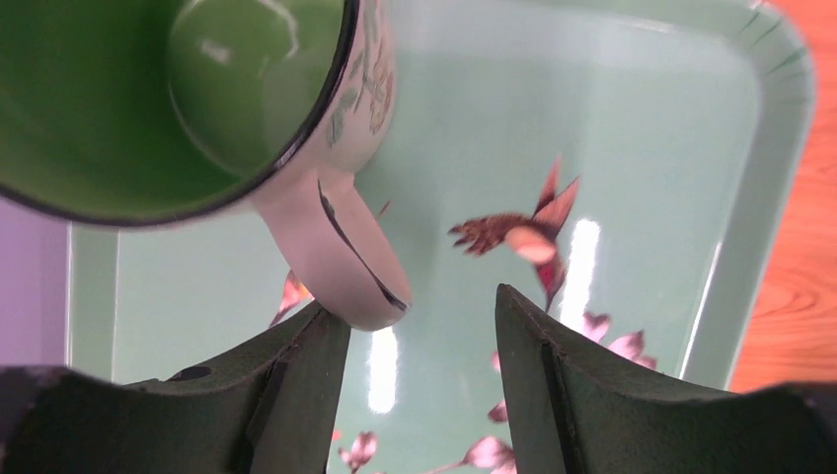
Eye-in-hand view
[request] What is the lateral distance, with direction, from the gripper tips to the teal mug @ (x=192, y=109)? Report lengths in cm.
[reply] left 9.1 centimeters
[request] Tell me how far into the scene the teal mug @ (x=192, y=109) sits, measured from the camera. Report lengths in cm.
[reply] 16.7 centimeters
